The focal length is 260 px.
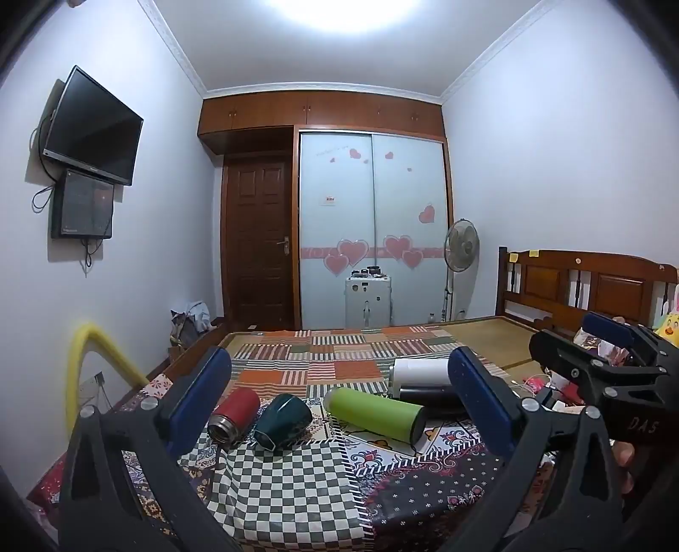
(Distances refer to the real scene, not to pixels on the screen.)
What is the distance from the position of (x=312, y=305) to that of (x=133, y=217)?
1684mm

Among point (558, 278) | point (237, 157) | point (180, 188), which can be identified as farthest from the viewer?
point (237, 157)

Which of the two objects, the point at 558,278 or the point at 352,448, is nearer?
the point at 352,448

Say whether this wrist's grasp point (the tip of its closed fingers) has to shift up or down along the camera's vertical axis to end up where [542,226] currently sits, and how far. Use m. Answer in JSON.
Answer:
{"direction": "up", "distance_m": 0.327}

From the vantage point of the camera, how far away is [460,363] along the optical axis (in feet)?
0.338

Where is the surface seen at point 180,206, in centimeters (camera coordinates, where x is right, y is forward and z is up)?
(-138.5, 191.4, 58.8)

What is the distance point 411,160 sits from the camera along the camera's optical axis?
2.325 metres

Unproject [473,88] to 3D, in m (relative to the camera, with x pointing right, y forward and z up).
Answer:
(1.178, 1.633, 1.635)

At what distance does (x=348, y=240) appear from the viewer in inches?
92.91

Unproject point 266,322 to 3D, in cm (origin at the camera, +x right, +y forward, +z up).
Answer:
(-85.0, 292.5, -56.1)

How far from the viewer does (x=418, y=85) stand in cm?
204.5

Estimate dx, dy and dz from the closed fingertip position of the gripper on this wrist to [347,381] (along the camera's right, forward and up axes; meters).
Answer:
(0.032, 0.798, -0.370)

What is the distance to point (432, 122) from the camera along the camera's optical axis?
2.287 meters

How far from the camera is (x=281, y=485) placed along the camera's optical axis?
25.4cm

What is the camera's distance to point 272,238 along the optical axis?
2857mm

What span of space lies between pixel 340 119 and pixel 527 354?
2402 mm

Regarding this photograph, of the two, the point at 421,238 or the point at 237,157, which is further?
the point at 237,157

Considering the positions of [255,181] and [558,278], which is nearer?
[558,278]

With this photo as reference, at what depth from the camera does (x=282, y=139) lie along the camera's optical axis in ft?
7.981

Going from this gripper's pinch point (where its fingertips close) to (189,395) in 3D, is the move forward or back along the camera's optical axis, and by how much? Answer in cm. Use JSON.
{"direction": "back", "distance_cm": 5.4}

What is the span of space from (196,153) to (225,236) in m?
1.031

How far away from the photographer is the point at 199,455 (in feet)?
0.935

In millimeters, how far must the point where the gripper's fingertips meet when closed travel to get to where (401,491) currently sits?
275

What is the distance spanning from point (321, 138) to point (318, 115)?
244 mm

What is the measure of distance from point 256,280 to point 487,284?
2.369 metres

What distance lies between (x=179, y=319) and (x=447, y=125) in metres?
3.076

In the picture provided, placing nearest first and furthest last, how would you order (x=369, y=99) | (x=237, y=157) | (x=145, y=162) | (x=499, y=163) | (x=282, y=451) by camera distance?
1. (x=282, y=451)
2. (x=145, y=162)
3. (x=499, y=163)
4. (x=369, y=99)
5. (x=237, y=157)
